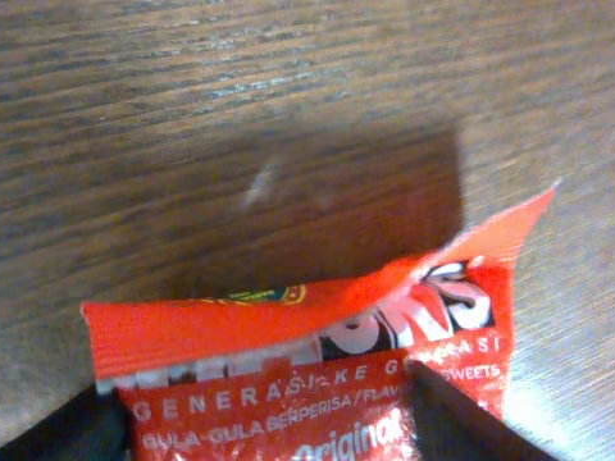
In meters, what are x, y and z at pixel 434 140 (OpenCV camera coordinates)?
(0.036, -0.026, 0.122)

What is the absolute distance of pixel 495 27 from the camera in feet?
0.402

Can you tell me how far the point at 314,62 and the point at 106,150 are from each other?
0.053 metres

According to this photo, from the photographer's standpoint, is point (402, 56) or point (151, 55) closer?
point (151, 55)

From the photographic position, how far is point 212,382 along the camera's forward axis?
0.245 feet

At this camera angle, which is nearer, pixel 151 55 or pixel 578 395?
pixel 151 55

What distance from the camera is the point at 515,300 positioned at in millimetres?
151

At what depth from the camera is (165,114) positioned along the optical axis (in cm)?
9.0

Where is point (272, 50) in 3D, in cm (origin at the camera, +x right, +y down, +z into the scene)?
(-0.8, -4.2, 9.7)

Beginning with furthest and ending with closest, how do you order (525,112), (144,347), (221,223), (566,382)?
(566,382) → (525,112) → (221,223) → (144,347)

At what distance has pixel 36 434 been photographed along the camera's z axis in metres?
0.058

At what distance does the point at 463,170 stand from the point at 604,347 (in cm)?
11.1

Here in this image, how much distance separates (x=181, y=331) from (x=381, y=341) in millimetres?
40

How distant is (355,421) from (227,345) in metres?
0.030

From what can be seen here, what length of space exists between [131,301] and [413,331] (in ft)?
0.212

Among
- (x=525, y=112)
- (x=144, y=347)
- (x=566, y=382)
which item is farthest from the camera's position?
(x=566, y=382)

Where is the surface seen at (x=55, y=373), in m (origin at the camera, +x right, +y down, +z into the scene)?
(-0.058, 0.033, 0.091)

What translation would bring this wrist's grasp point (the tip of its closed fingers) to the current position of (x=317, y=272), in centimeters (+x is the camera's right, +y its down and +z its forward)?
(1.1, -2.3, 2.0)

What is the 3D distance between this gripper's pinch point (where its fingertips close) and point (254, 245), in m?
0.033

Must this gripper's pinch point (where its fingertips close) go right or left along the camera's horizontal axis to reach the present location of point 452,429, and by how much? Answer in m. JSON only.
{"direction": "right", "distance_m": 0.033}

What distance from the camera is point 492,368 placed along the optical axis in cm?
9.8

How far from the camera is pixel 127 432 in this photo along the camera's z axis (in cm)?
7.5

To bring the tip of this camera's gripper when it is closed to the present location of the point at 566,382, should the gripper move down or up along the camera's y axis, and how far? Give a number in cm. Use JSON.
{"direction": "down", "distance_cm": 2.6}

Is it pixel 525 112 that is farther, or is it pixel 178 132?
pixel 525 112

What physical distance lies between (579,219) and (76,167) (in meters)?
0.162

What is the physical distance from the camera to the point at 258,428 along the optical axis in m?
0.077

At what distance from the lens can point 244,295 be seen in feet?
0.346
